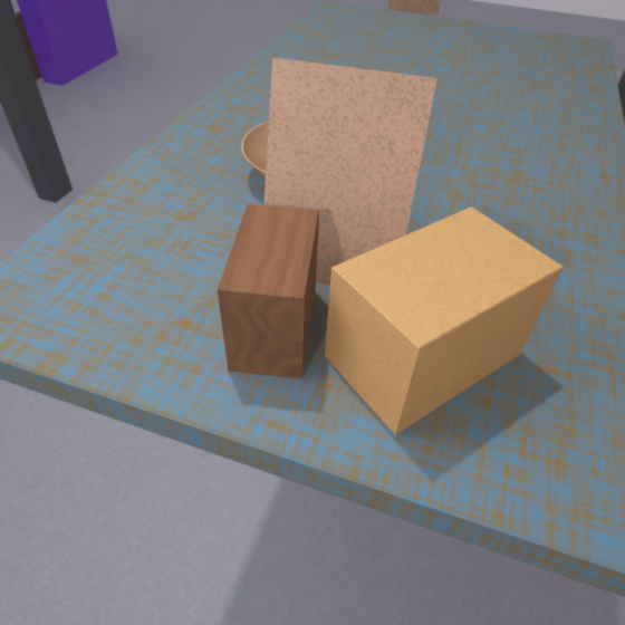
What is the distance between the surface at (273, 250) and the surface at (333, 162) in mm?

93 millimeters

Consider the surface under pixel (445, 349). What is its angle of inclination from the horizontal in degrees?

90°

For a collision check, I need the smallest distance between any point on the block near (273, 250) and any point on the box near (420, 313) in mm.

13 millimeters

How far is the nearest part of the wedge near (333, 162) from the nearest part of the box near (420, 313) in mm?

20 millimeters

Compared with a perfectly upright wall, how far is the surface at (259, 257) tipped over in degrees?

90°

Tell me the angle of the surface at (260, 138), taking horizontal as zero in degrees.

53°

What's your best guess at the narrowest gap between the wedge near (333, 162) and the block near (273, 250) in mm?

11 millimeters

